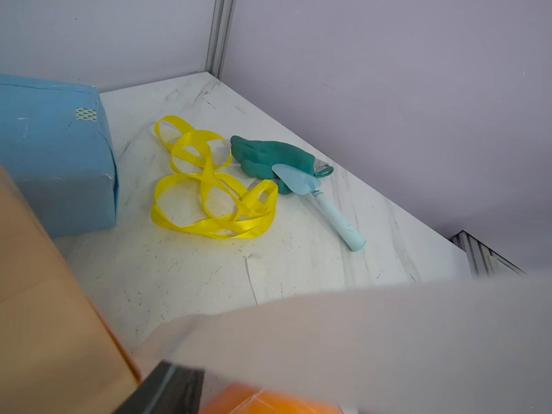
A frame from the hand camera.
Measured from the fingertips, the pale blue trowel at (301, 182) is 0.307 m away.
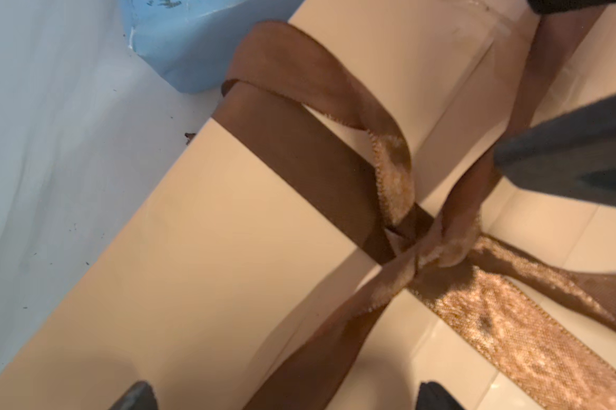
Measured from the fingertips, the brown ribbon is 0.054 m away.
